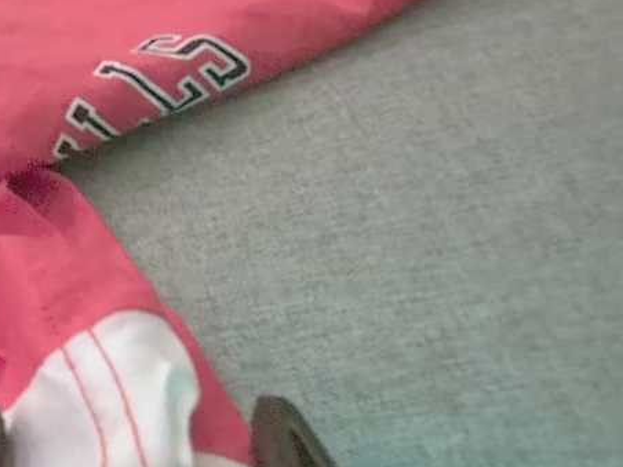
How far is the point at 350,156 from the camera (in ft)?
0.50

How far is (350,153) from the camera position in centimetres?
15.4

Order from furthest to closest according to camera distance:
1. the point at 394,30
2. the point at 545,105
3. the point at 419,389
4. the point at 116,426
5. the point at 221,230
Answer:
the point at 394,30 > the point at 545,105 > the point at 221,230 > the point at 419,389 > the point at 116,426

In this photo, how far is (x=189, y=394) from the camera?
0.09 metres

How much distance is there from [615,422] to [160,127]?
0.354 feet

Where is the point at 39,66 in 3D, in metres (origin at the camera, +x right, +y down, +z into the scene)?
(-0.057, -0.036, 0.145)

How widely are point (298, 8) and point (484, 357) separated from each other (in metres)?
0.09

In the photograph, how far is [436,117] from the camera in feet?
0.53

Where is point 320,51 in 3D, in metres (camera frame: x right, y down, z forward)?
(0.001, -0.042, 0.177)

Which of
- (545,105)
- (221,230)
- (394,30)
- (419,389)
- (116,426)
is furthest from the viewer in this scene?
(394,30)

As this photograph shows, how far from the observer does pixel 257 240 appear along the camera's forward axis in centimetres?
13.7

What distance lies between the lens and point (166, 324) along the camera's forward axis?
0.10 m

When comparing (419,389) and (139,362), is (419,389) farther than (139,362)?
Yes

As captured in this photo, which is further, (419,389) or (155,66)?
(155,66)

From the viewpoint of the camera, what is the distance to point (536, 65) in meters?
0.17

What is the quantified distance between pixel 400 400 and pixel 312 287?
0.03m

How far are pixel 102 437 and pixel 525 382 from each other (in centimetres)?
6.7

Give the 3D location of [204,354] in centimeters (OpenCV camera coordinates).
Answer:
(-1.8, 2.1, 11.8)

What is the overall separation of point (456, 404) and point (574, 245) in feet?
0.13

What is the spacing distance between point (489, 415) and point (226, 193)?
67 mm

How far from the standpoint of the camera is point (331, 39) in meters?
0.18

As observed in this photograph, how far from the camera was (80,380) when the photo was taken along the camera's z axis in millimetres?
91

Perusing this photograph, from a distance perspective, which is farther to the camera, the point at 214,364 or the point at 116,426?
the point at 214,364
